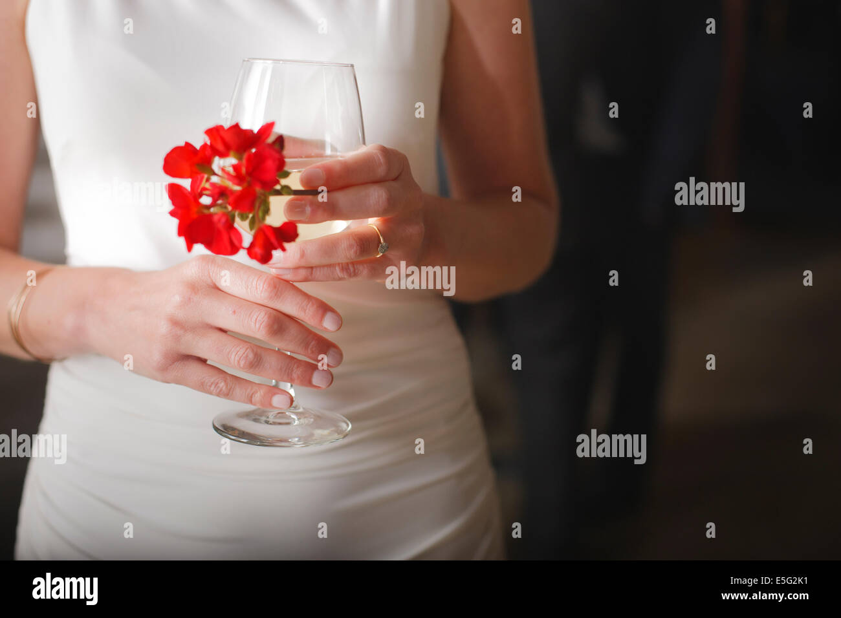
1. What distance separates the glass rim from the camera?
I'd say 569 mm.
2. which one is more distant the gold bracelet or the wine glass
The gold bracelet sits farther back.
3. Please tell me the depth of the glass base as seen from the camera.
Approximately 643 mm.
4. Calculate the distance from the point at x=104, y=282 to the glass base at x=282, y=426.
Roughly 142 mm in a straight line.
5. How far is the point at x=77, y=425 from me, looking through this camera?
Roughly 737 mm.
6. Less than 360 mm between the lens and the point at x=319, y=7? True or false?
False
